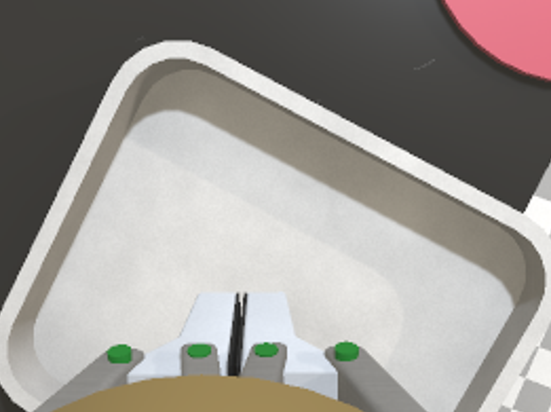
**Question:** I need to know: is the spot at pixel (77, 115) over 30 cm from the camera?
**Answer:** No

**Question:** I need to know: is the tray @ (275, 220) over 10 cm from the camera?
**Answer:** Yes

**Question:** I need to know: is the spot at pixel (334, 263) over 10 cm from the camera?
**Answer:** Yes

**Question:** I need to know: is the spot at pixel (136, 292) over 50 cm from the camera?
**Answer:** No

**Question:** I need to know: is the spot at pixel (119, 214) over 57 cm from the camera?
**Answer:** No

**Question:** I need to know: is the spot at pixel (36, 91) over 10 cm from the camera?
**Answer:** Yes

